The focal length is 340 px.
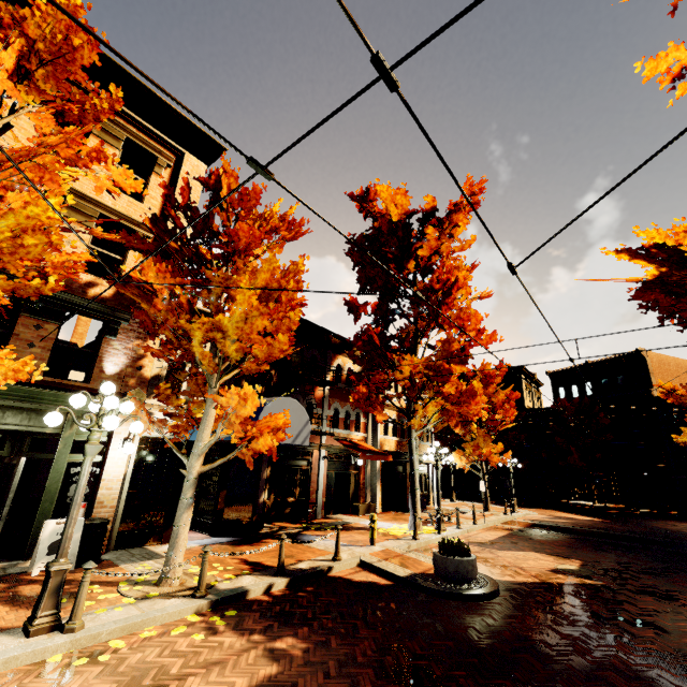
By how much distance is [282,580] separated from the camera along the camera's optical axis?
7629 mm

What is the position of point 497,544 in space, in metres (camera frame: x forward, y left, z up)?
(13.23, -5.93, -7.75)

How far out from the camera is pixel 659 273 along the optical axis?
10.6 metres

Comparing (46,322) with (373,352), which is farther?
(373,352)

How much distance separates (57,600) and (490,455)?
2213cm

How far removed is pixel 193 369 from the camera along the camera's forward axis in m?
8.02

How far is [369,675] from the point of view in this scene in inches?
181

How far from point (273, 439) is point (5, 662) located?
4620mm

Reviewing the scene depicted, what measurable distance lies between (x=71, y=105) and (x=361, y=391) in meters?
11.7

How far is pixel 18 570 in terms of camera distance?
739 cm

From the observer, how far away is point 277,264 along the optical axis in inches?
321

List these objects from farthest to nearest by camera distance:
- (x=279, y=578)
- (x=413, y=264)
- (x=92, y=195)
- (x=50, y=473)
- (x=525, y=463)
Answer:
(x=525, y=463)
(x=413, y=264)
(x=92, y=195)
(x=50, y=473)
(x=279, y=578)

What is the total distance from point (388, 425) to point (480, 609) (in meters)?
14.7

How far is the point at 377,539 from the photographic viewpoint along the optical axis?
12.5m

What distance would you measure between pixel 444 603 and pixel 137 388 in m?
9.39

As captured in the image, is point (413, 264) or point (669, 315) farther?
point (413, 264)

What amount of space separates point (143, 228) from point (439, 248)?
13419 millimetres

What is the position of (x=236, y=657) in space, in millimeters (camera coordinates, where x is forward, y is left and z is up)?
(4867, 1513, -4449)

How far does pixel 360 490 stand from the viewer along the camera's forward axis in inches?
759

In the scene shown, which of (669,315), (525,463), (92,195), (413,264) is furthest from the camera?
(525,463)

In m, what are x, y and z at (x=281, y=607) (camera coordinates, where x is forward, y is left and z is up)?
(6.61, 1.19, -5.07)

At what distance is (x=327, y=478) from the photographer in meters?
17.7

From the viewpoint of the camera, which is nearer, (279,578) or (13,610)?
(13,610)
